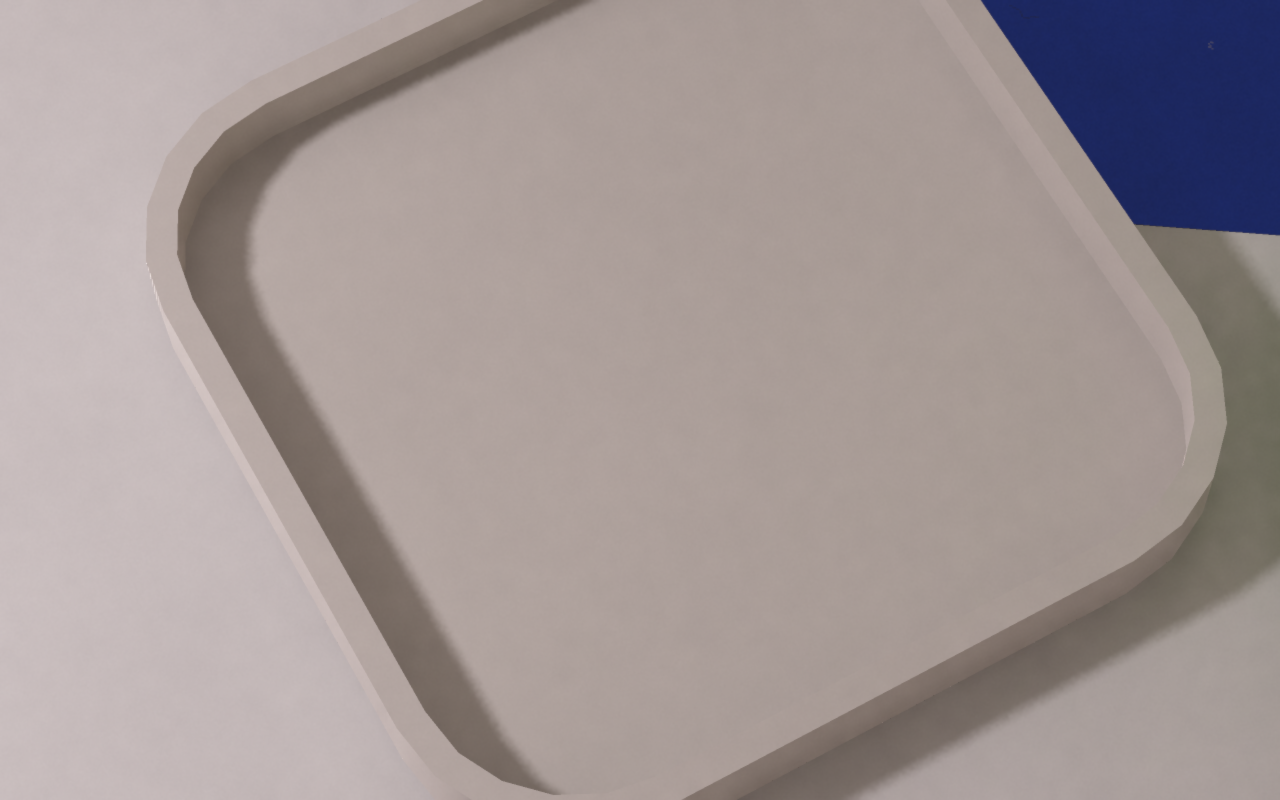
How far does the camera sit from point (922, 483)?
745mm

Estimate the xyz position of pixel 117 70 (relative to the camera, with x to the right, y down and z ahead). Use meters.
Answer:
(-0.105, -0.066, 0.788)

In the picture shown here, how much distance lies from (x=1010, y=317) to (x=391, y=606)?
5.22 inches

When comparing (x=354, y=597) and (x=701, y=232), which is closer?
(x=354, y=597)

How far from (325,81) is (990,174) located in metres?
0.132

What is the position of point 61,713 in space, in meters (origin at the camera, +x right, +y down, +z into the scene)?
(-0.108, 0.058, 0.730)

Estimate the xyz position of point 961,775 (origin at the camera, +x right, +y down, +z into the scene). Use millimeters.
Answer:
(59, 69, 724)

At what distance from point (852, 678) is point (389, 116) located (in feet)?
0.503

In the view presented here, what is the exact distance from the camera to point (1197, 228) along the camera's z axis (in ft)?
2.531

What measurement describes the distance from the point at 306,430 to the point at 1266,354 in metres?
0.186

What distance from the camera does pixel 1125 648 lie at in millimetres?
734

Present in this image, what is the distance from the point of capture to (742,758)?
27.88 inches

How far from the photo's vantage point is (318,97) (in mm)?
774

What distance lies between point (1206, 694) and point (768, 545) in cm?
8.6

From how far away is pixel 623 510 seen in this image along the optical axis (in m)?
0.743

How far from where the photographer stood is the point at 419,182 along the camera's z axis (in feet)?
2.538

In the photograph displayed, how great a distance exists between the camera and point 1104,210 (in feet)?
2.476

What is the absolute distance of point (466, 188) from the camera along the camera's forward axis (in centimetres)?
77.3

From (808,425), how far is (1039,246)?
6.0 cm
